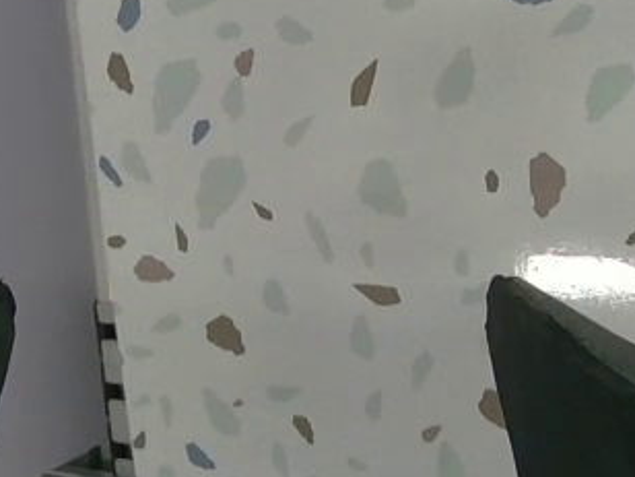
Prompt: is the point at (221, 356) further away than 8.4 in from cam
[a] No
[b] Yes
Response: b

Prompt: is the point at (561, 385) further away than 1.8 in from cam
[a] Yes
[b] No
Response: a

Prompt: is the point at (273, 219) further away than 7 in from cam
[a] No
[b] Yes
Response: b

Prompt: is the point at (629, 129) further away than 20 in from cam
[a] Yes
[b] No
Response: b

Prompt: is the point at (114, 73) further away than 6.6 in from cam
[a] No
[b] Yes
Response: b

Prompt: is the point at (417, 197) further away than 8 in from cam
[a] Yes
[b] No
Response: a

